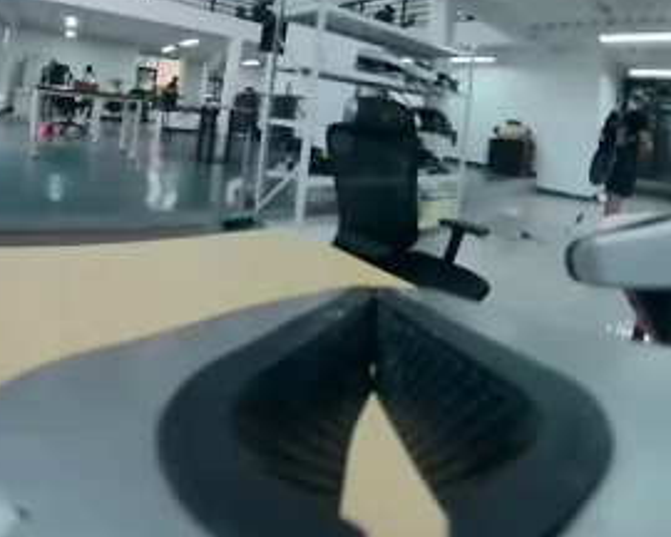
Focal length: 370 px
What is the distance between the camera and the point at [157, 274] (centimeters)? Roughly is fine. 80
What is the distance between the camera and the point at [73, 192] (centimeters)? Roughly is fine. 253
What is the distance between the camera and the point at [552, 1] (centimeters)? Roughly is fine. 305
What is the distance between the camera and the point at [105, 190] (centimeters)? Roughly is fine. 274
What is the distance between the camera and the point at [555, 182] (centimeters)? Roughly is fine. 502
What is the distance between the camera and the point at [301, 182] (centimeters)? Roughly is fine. 230
